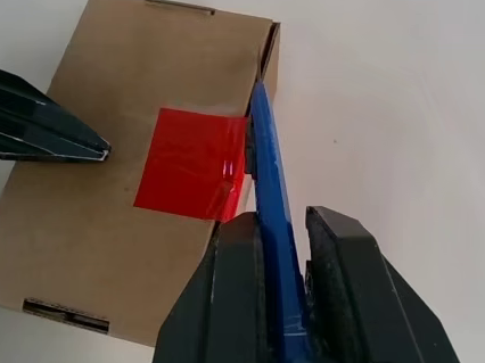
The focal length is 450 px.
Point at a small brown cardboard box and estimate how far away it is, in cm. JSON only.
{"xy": [68, 253], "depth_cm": 17.4}
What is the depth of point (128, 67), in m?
0.205
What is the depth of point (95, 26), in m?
0.213
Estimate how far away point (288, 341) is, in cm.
6.6
